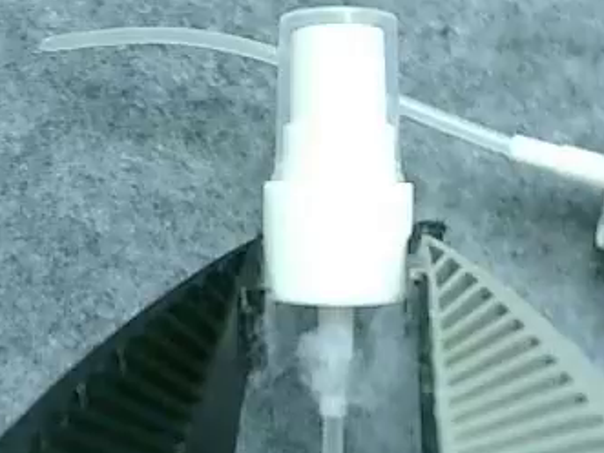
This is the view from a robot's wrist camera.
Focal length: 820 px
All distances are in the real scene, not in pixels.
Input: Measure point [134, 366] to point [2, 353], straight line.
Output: About 0.083m
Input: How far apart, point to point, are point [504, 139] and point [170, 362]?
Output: About 0.067m
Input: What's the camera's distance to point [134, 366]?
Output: About 0.106m
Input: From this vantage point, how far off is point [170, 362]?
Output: About 0.108m
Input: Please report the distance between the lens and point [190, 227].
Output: About 0.161m
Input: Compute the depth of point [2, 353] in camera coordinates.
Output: About 0.177m
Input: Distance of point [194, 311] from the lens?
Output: About 0.118m
